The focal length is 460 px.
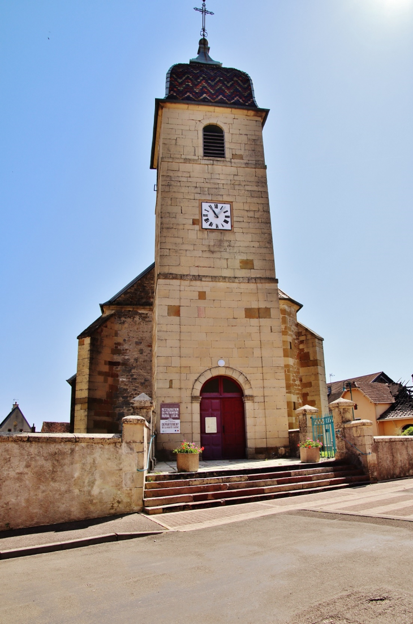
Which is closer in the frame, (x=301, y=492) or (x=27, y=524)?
(x=27, y=524)

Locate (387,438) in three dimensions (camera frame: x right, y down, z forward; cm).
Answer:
(460, 321, 1159)

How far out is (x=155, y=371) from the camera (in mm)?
14242

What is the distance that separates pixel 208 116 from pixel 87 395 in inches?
443

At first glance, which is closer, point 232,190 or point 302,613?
point 302,613

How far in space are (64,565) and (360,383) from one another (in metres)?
30.1

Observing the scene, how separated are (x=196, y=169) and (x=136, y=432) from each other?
11.0 metres

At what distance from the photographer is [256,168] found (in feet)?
55.9

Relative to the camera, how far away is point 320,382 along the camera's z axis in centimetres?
1777

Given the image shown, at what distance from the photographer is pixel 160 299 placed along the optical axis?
1456 centimetres

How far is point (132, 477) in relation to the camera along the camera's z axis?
26.2ft

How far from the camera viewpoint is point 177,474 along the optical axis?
374 inches

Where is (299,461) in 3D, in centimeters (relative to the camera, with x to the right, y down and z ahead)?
(246, 395, 1207)

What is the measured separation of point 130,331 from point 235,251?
5523 millimetres

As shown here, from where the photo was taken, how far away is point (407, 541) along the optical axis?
5.12 m

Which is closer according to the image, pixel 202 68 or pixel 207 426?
pixel 207 426

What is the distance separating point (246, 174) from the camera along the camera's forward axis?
16.8 metres

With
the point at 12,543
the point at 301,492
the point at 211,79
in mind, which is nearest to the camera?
the point at 12,543

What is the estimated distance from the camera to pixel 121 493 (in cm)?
784

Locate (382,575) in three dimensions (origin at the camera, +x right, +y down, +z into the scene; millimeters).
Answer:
(1553, 2326, 4027)

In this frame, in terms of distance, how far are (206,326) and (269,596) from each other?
36.5 ft

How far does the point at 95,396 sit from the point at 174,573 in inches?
499

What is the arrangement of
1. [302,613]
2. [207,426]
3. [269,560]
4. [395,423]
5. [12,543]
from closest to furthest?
[302,613] < [269,560] < [12,543] < [207,426] < [395,423]
